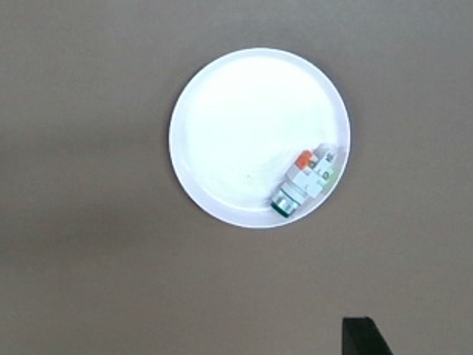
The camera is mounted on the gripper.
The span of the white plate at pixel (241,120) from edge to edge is 187mm.
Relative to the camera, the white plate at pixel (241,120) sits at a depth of 616mm.
